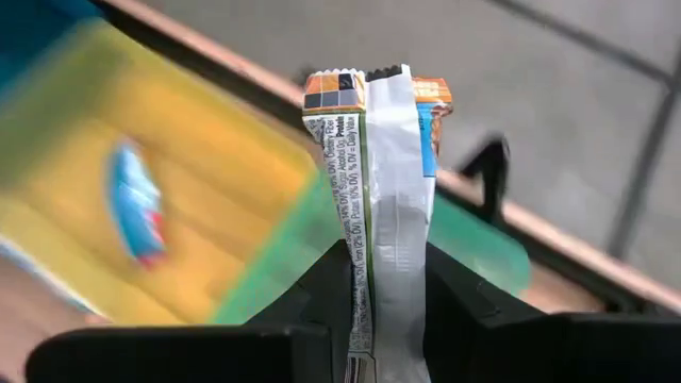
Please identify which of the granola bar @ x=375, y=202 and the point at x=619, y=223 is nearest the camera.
the granola bar @ x=375, y=202
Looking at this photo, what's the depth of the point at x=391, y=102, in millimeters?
86 mm
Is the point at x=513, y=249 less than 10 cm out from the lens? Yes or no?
no
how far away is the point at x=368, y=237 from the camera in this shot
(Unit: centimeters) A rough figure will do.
8 cm
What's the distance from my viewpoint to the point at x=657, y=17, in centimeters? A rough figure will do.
140 cm
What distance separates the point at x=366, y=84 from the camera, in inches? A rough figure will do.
4 in
